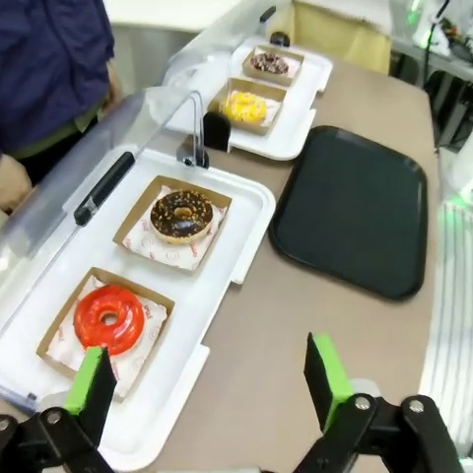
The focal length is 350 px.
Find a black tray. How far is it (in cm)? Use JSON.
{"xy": [351, 219], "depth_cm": 54.9}
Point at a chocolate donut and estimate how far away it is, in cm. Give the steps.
Position in the image: (182, 216)
Opposite edges: (151, 217), (212, 217)
Size in the image = 212 − 151 = 61 px
Actual size ≈ 9.2 cm
Distance from the camera = focal length × actual size ÷ size in the image = 350 × 9.2 ÷ 61 = 52.8 cm
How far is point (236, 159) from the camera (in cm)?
63.5
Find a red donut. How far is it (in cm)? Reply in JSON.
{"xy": [114, 301], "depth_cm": 44.6}
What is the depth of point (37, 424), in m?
0.09
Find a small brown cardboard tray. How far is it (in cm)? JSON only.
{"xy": [285, 79], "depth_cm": 73.7}
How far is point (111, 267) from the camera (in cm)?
51.3
